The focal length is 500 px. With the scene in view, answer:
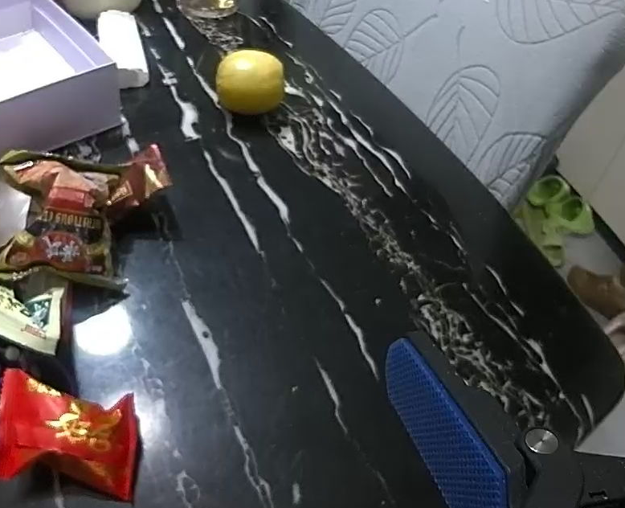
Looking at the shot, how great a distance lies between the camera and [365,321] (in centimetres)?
30.0

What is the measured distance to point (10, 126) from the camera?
29.2 centimetres

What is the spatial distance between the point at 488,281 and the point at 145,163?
0.25m

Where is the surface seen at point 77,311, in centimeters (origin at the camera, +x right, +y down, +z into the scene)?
(-13.2, 3.6, 25.9)

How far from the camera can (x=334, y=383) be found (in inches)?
10.62

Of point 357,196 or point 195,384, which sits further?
point 357,196

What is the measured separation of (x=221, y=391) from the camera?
253 mm

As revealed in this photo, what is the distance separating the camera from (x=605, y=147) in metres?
1.45

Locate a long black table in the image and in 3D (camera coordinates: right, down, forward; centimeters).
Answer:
(275, 283), at (-2.3, 1.8, 30.4)

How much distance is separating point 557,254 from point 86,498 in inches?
62.54

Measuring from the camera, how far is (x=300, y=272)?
12.32 inches

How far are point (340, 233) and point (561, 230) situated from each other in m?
1.50

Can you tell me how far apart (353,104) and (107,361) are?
319 millimetres

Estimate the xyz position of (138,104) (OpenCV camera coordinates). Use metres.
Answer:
(-0.146, -0.128, 0.389)

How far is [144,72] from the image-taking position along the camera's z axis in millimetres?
398

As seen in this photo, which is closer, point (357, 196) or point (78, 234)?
point (78, 234)

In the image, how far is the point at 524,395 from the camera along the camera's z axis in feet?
0.94

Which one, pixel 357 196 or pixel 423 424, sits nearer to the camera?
pixel 423 424
